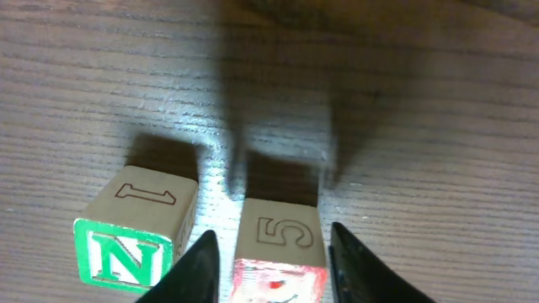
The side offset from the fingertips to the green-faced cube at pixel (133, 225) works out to 39 millimetres left.
